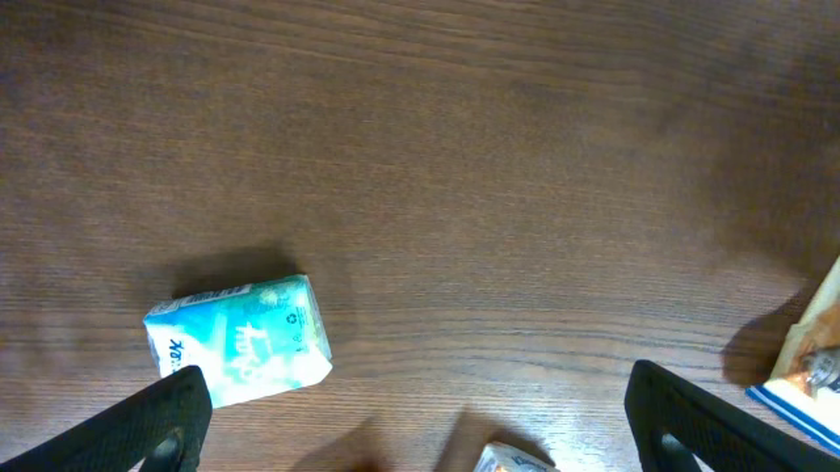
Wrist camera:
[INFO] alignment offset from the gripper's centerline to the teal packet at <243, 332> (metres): 0.081 to the left and 0.054 down
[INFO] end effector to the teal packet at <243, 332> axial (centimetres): 8.5
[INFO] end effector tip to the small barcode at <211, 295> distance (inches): 5.7
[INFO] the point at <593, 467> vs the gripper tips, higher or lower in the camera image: lower
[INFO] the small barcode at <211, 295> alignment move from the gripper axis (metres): 0.099 to the left and 0.042 down
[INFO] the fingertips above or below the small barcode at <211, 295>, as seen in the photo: below
